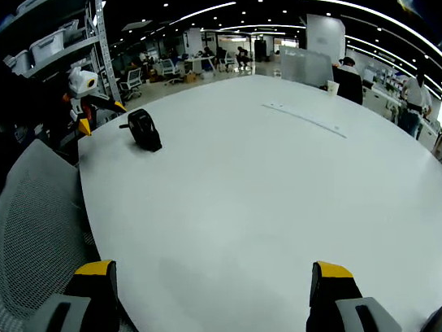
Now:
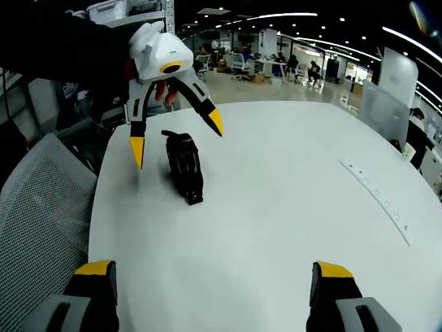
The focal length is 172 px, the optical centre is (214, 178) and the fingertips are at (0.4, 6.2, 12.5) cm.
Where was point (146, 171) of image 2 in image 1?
[115, 149]
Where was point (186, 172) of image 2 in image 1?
[146, 128]
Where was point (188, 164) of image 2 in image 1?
[146, 123]
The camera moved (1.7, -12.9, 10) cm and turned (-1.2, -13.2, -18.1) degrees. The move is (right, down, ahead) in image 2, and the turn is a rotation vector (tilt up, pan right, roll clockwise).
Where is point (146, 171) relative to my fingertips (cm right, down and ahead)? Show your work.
In image 1: (115, 149)
Lens distortion: too large to triangulate
Depth by eye ≈ 33.1 cm
Right of the camera ≈ -13.7 cm
Down from the camera ≈ -1.4 cm
From the fingertips = (right, down, depth) - fingertips = (-13.7, -1.4, 33.1) - (0.4, 6.2, 12.5) = (-14.1, -7.6, 20.6) cm
Between the fingers? no
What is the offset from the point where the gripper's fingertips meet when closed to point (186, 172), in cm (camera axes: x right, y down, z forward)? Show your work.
In image 1: (146, 128)
Lens distortion: too large to triangulate
Depth by eye ≈ 26.1 cm
Right of the camera = (x - centre x) × depth / focal length = (186 - 214) × 26.1 / 172 = -4.2 cm
Down from the camera = (y - centre y) × depth / focal length = (172 - 178) × 26.1 / 172 = -0.9 cm
From the fingertips = (right, down, depth) - fingertips = (-4.2, -0.9, 26.1) - (0.4, 6.2, 12.5) = (-4.6, -7.1, 13.6) cm
Between the fingers? no
